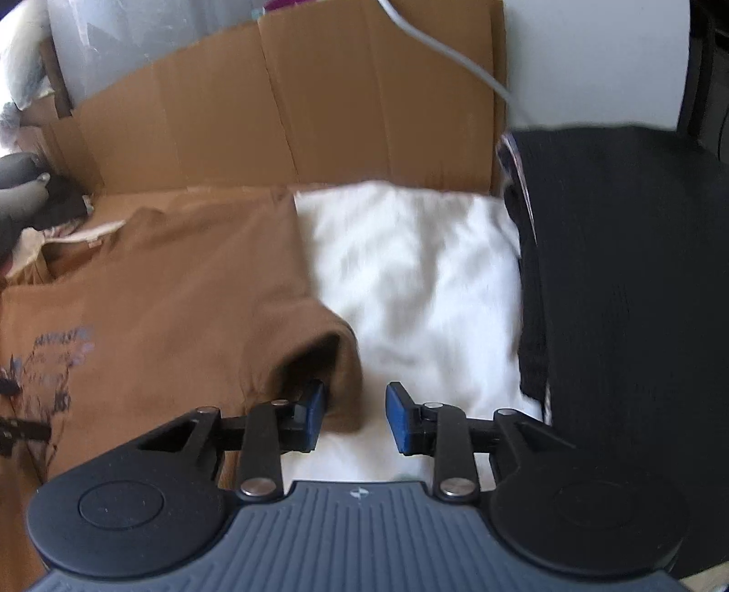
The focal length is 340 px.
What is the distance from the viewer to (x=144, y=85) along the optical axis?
1.129ft

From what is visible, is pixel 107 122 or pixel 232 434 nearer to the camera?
pixel 232 434

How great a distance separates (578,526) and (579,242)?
10.4cm

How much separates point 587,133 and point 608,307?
13.0cm

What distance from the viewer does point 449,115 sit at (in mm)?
272

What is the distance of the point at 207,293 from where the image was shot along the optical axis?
0.254 m

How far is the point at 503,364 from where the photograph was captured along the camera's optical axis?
179 mm

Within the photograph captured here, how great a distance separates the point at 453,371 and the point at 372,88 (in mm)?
265

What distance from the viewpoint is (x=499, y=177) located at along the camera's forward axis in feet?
0.990

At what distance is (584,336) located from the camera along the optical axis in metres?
0.090

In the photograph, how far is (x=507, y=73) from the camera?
224 mm

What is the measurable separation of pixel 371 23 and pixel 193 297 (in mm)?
283

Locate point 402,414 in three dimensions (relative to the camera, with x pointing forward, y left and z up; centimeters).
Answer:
(10.0, -1.3, -3.2)

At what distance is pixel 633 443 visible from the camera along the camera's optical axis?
0.231 feet

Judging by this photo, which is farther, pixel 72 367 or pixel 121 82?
pixel 121 82

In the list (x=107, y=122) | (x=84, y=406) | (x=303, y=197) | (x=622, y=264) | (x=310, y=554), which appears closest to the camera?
(x=310, y=554)

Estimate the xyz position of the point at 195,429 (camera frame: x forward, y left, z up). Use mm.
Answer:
(74, 41, -30)

